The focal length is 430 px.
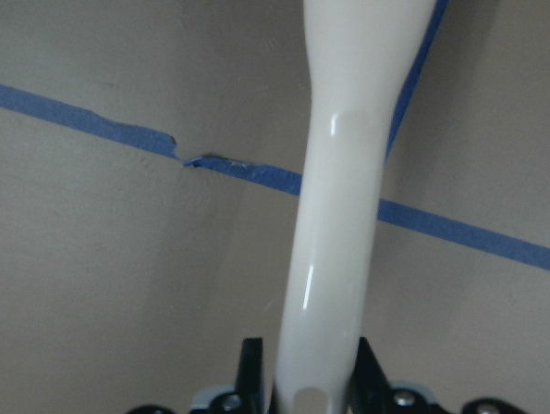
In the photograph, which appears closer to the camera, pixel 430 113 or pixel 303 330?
pixel 303 330

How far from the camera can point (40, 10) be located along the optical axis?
0.17 metres

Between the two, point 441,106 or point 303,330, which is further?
point 441,106

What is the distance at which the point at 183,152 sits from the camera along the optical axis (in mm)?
188

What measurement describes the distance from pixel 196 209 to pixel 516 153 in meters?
0.14

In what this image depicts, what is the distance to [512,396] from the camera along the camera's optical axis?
0.717ft

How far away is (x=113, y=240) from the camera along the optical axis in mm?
205

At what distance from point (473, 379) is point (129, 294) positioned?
0.586ft

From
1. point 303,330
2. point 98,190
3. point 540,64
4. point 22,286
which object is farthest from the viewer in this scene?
point 22,286

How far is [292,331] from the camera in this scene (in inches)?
5.18

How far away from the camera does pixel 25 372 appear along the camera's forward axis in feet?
0.78

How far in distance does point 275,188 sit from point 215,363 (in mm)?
102

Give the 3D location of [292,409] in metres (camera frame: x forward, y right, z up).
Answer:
(0.134, 0.005, -0.063)

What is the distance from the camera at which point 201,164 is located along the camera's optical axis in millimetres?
189

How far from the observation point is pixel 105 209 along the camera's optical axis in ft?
0.66

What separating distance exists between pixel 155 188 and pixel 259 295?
0.233 feet

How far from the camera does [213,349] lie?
0.731 ft

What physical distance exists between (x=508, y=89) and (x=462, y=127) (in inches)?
0.85

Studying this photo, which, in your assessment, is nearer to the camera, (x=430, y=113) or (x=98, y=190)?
(x=430, y=113)

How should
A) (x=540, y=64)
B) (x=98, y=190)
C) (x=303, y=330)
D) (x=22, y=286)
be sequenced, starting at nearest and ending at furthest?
(x=303, y=330) → (x=540, y=64) → (x=98, y=190) → (x=22, y=286)

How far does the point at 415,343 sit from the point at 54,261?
183mm

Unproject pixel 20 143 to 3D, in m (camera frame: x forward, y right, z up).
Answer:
(0.192, -0.114, 0.029)

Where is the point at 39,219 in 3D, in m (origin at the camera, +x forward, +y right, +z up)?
(0.204, -0.113, -0.006)
